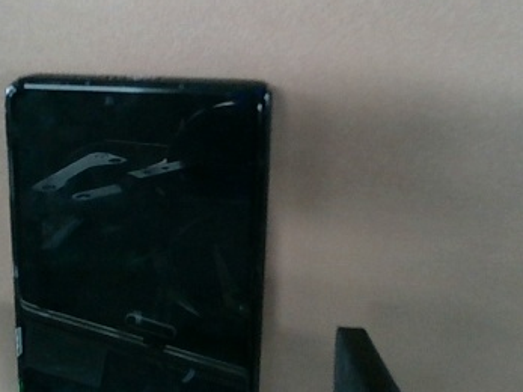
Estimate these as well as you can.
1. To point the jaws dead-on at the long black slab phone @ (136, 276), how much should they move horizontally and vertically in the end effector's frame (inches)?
left: 0.4, up: 0.7
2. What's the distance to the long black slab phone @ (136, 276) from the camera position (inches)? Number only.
6.5
